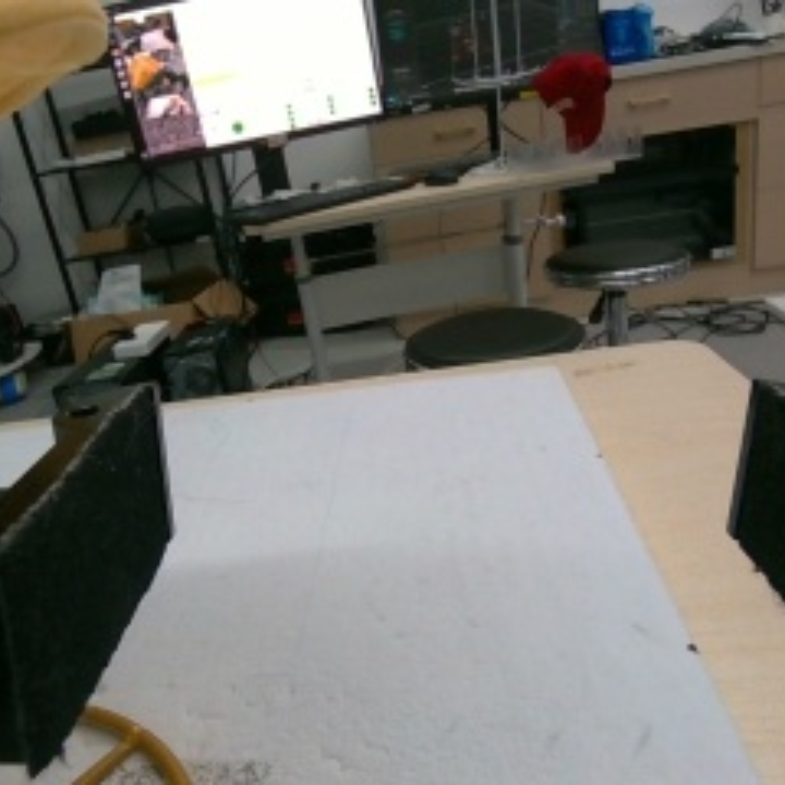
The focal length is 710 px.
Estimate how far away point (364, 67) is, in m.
1.70
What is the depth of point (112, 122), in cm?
307.3
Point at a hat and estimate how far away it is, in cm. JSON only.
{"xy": [570, 83], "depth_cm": 148.7}
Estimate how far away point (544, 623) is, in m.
0.23
